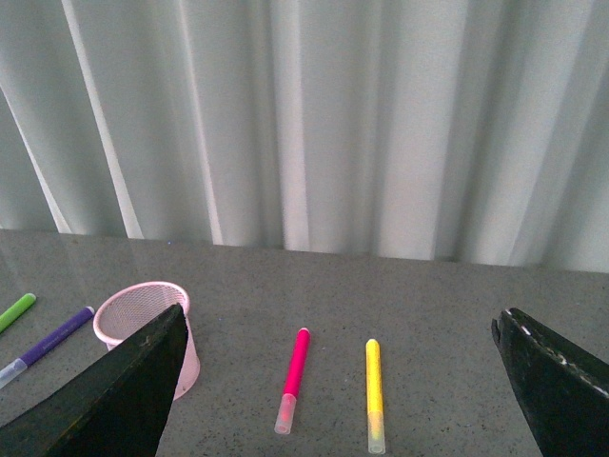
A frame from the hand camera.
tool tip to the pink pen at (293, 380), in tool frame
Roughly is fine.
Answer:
20 millimeters to the left, 271 millimeters down, 197 millimeters forward
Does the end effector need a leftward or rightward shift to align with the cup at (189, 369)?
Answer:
Left
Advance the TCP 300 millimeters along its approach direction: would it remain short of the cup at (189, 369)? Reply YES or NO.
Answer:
NO
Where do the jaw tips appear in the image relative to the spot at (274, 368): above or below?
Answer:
Above
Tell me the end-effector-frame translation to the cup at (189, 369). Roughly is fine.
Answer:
133 millimeters to the left, 263 millimeters down, 203 millimeters forward
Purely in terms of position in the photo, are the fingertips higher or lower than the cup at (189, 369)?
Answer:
Higher
